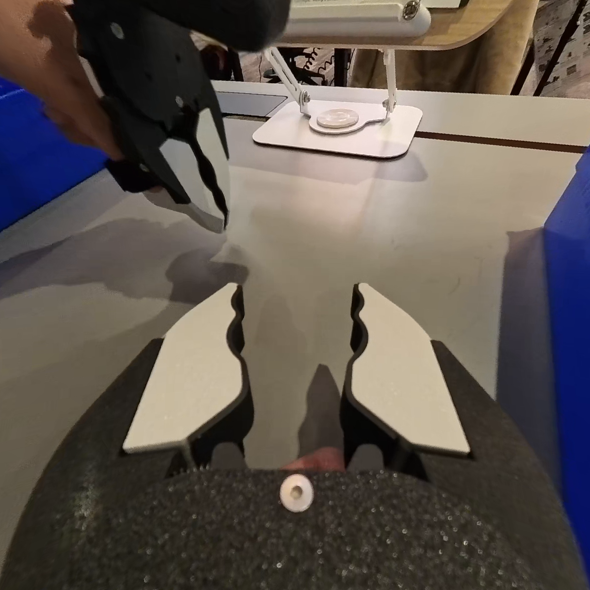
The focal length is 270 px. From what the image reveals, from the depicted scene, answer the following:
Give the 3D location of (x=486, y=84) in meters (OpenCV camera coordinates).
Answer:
(0.718, -0.784, 1.038)

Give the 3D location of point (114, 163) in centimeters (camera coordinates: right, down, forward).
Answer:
(-12.9, -9.4, 20.1)

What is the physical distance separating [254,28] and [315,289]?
156 millimetres

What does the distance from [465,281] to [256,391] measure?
0.184 m

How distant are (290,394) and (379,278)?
121 mm

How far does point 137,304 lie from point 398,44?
32.9cm

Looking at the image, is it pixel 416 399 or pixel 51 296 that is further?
pixel 51 296

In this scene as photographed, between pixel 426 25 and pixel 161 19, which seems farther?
pixel 426 25

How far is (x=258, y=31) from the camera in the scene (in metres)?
0.123

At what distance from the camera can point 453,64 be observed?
3.822ft

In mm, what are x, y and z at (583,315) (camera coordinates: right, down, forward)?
(161, 12, 148)

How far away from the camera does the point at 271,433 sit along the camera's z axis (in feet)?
0.524

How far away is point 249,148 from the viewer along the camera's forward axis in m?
0.403

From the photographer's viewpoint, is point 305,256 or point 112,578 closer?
point 112,578

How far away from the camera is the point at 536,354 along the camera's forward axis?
17.3cm

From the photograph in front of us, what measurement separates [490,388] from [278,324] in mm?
145

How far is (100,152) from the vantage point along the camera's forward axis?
0.392 meters

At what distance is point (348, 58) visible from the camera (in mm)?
2178

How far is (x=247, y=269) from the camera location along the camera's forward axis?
0.249m

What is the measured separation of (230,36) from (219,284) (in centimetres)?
16.1

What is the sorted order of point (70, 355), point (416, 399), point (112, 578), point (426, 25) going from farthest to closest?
point (426, 25), point (70, 355), point (416, 399), point (112, 578)

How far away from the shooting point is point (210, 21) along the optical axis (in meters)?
0.125

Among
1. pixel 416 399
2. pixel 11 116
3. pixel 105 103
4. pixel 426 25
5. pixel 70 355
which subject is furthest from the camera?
pixel 11 116
